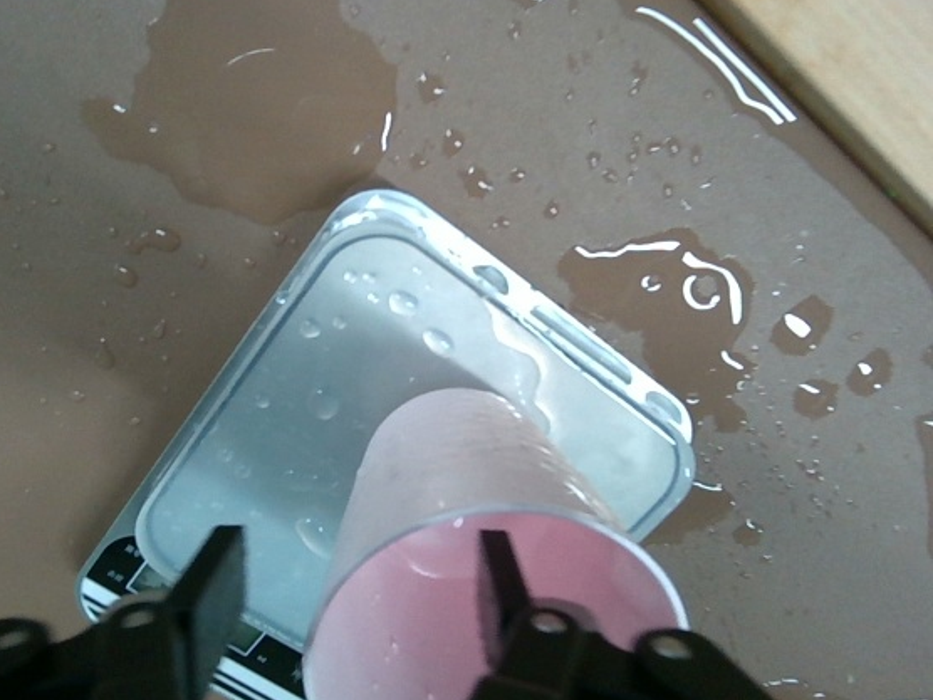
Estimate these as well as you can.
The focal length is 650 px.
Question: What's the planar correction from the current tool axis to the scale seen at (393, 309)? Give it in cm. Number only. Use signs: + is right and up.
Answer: (0.8, 6.8)

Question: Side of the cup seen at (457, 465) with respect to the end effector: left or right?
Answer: right

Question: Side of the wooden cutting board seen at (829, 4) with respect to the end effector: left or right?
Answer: right

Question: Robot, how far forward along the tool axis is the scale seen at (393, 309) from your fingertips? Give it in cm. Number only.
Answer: 3.3

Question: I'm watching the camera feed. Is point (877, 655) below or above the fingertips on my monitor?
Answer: below

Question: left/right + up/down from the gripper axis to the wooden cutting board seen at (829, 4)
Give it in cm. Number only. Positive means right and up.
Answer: (13.4, 15.6)

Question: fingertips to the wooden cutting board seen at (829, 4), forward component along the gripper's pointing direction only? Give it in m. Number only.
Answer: 0.036

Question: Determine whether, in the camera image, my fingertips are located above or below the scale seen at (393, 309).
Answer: below

